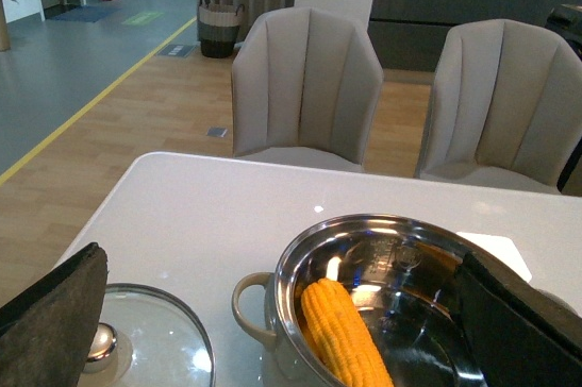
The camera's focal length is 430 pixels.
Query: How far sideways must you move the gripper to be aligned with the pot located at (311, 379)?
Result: Right by 4.6cm.
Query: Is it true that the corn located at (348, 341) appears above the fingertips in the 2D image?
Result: No.
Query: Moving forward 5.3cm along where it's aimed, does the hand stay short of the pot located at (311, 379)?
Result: Yes.
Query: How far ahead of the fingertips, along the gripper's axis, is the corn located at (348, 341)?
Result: 16.7cm.
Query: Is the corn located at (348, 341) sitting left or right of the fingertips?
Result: Right.
